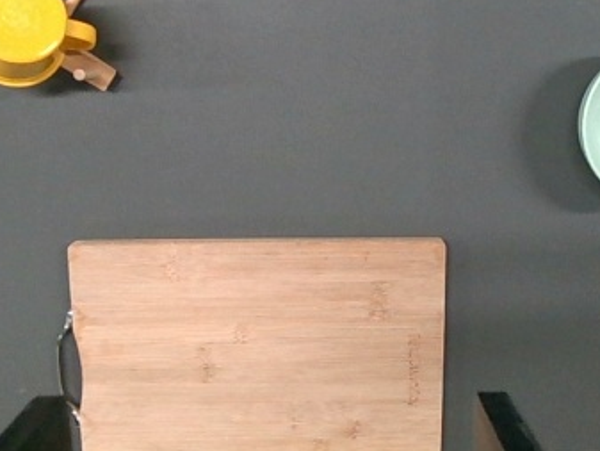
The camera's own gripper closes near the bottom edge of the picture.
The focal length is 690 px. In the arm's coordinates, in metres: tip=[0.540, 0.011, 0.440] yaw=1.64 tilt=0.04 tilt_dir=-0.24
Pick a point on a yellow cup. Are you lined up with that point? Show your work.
Yellow cup: at (18, 31)
Going straight down, the gripper lands at: (313, 183)
Gap right in the picture ≈ -0.204 m
Gap up in the picture ≈ 0.125 m
Picture right, in the arm's axes = (cos(yaw), sin(yaw)) = (cos(1.64), sin(1.64)) = (-0.069, 0.998)
Picture up, in the arm's axes = (-sin(yaw), cos(yaw)) = (-0.998, -0.069)
Move = gap right × picture right + gap up × picture up = -0.204 × (-0.069, 0.998) + 0.125 × (-0.998, -0.069) = (-0.111, -0.212) m
New position = tip + move = (0.540, 0.011) + (-0.111, -0.212) = (0.429, -0.201) m
Length of the move = √((-0.111)² + (-0.212)²) = 0.239 m
Lined up (within 0.02 m)? 0.239 ≥ 0.02, so no
